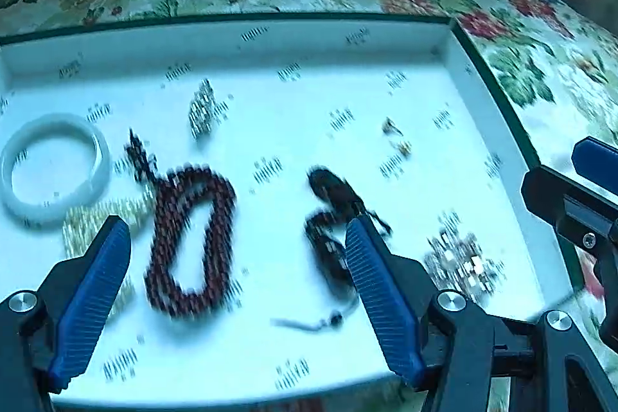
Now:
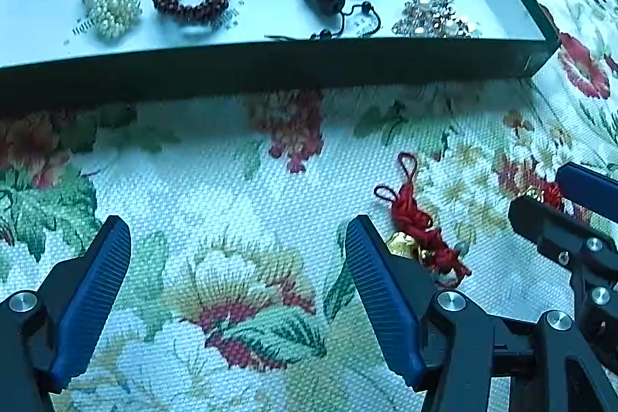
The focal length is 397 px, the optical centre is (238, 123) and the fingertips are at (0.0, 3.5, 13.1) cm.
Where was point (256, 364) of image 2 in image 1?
out of view
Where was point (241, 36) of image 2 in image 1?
[245, 324]
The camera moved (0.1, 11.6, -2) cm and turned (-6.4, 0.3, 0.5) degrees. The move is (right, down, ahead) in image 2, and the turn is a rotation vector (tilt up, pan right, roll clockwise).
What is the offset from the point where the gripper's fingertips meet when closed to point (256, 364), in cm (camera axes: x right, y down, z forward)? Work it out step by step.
Same point in image 1: out of view, so can't triangulate
Estimated depth ≈ 12.1 cm
Right of the camera ≈ 0.6 cm
Down from the camera ≈ 8.5 cm
From the fingertips = (right, down, depth) − fingertips = (0.6, 8.5, 12.1) − (0.0, 3.5, 13.1) = (0.6, 5.0, -1.0) cm
Would the fingertips close on that exact spot? no
